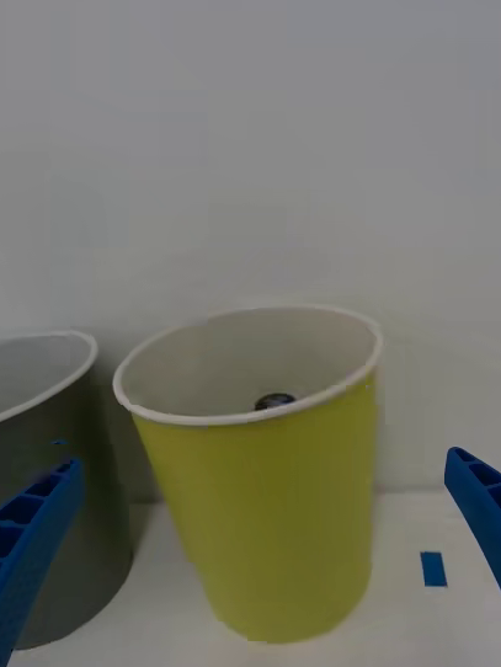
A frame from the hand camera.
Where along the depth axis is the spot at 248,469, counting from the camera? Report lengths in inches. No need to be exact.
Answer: 12 in.
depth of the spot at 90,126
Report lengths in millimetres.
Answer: 421 mm.
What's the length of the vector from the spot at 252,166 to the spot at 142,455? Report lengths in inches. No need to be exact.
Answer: 13 in.
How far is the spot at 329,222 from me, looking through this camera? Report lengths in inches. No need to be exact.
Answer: 16 in.
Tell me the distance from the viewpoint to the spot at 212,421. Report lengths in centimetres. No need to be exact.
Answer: 29 cm.
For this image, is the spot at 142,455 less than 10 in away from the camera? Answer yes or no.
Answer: No.
